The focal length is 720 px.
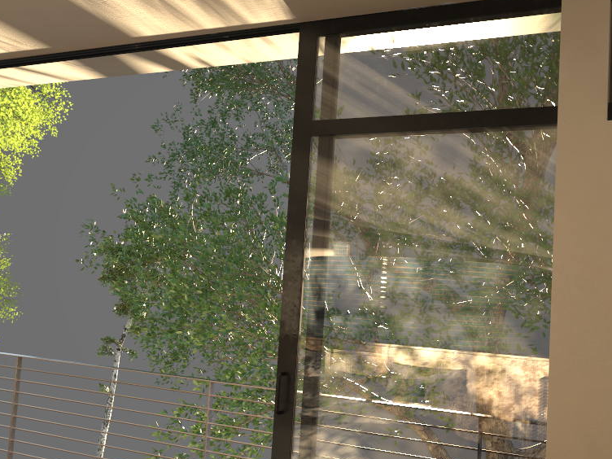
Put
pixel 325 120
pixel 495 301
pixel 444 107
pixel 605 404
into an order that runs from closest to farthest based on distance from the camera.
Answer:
pixel 605 404
pixel 495 301
pixel 444 107
pixel 325 120

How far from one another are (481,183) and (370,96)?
1.95ft

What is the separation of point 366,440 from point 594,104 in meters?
1.49

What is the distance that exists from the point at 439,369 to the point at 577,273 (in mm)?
609

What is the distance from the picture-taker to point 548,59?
2.59 metres

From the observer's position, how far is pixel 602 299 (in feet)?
7.83

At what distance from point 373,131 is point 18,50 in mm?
1992

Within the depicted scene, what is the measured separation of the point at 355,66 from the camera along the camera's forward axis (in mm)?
2961

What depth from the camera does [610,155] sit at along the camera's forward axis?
242 cm

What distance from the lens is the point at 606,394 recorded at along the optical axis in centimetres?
235

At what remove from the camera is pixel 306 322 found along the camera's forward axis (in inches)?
115

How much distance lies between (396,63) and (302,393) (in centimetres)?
138

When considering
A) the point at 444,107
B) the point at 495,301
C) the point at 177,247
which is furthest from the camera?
the point at 177,247

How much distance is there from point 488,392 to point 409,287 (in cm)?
48

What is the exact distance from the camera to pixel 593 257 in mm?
2413

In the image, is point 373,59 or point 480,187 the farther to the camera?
point 373,59

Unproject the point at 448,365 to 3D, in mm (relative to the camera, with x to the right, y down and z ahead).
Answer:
(525, 501, 2640)

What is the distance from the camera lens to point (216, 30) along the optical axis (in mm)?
3251

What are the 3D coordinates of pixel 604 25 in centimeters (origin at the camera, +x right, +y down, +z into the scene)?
(104, -71, 248)

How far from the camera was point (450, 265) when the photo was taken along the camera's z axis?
2.68 m

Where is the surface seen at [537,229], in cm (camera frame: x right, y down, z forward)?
(83, 0, 254)

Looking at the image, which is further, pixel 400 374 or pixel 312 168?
pixel 312 168
